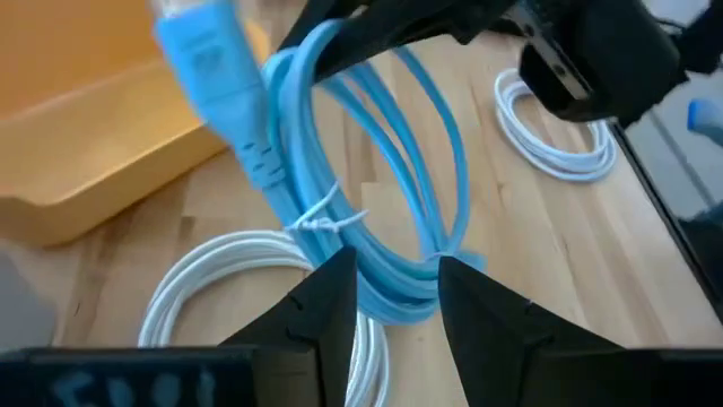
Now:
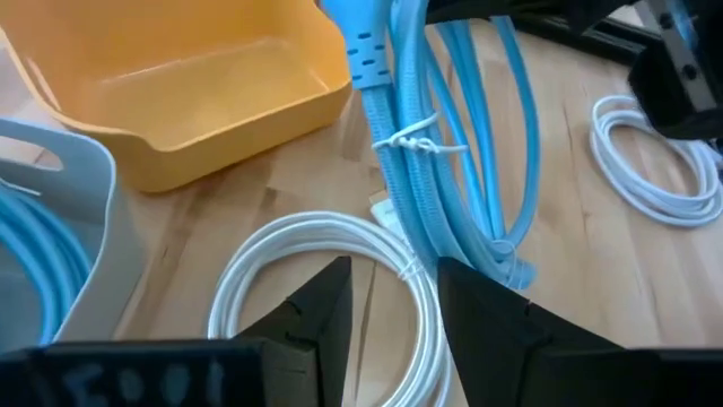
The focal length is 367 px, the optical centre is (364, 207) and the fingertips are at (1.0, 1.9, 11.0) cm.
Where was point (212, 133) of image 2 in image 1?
[104, 176]
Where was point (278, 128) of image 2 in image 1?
[182, 155]
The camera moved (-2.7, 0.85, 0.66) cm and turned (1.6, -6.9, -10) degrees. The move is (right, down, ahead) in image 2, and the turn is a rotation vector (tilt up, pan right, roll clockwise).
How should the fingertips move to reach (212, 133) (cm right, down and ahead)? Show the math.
In image 1: (104, 176)
Lens distortion: small
With the camera's turn undone = (104, 176) rotated by (-1.6, 6.9, 10) degrees = (173, 150)
Parallax in x = 173 − 212 = -39 px
Pixels from centre = 173 − 364 = -191 px
Depth = (focal length × move right − pixels from centre × move ahead) / parallax = (367 × (-2.7) − (-191) × 0.66) / (-39) = (-990.9 − (-126.06)) / (-39) = -864.84 / (-39) = 22.2 cm
Right of the camera = (x − centre x) × depth / focal length = (212 − 364) × 22.2 / 367 = -9.2 cm
Down from the camera = (y − centre y) × depth / focal length = (133 − 207) × 22.2 / 367 = -4.5 cm
From the fingertips = (right, down, depth) − fingertips = (-9.2, -4.5, 22.2) − (1.0, 1.9, 11.0) = (-10.2, -6.4, 11.2) cm
Between the fingers? no
